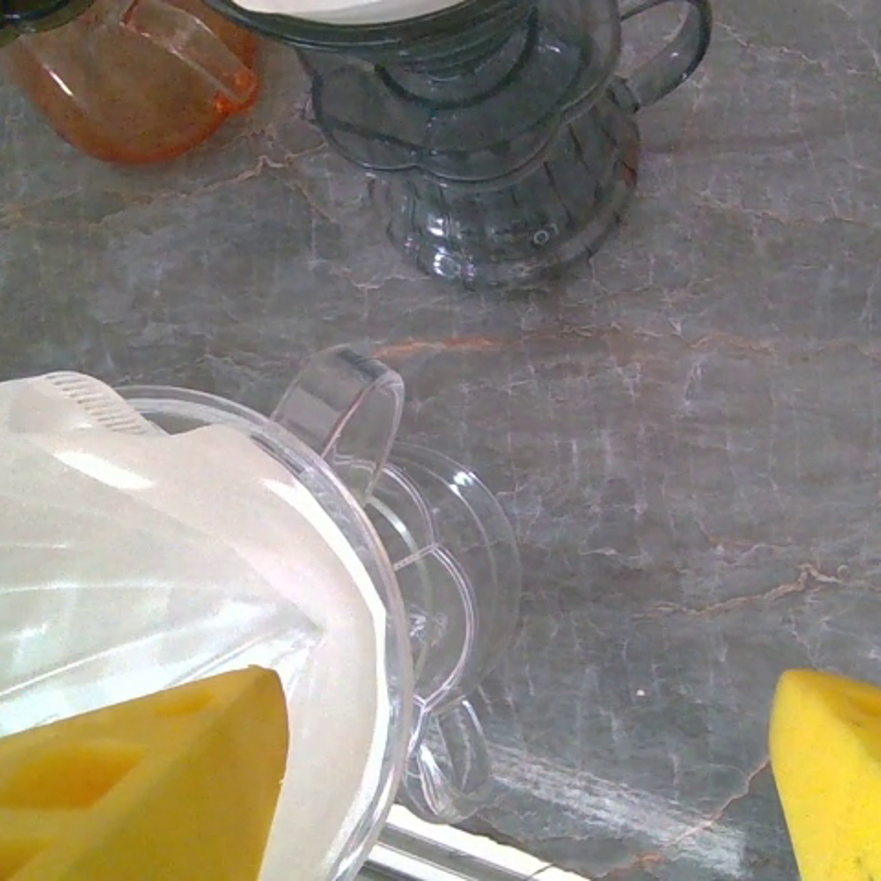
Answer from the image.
Is the orange cup rightward of where the gripper currently is?

no

How far from the camera would you say the orange cup is (mm)?

approximately 271 millimeters

